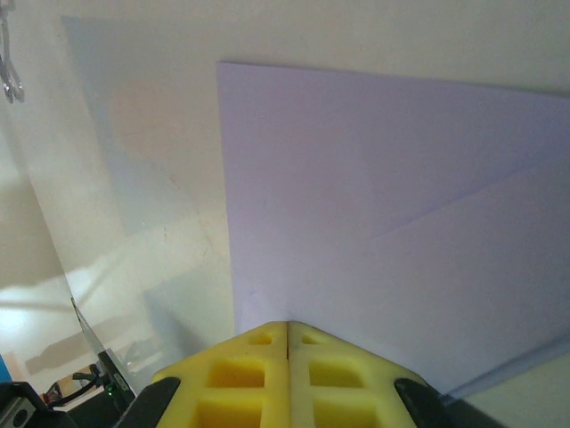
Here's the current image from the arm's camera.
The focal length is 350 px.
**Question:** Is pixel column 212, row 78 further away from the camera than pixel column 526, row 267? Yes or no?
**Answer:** Yes.

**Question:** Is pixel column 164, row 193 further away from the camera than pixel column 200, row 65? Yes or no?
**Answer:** Yes.

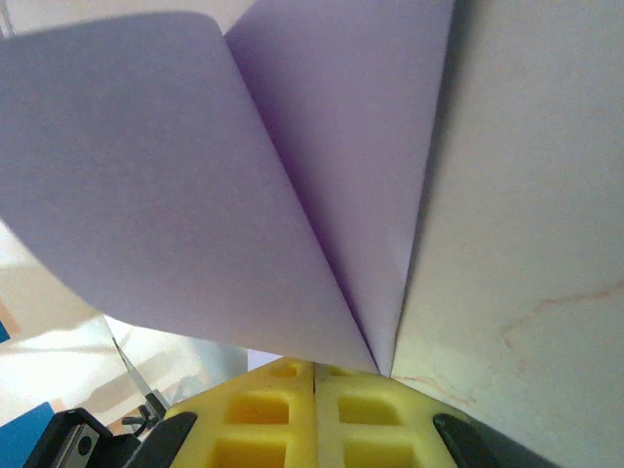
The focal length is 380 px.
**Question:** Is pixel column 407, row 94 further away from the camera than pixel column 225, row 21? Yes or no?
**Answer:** No.

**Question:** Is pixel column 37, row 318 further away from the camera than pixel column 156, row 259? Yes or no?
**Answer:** Yes.

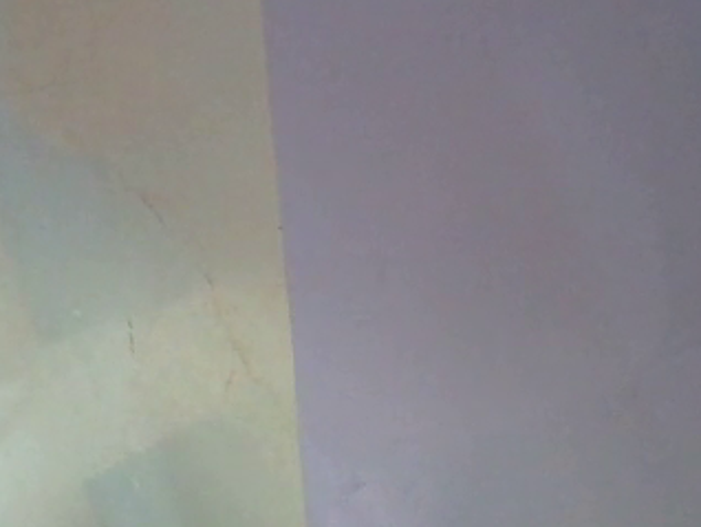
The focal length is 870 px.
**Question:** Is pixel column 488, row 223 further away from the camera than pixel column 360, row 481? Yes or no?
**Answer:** No.

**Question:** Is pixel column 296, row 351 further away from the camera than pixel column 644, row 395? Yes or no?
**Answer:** Yes.

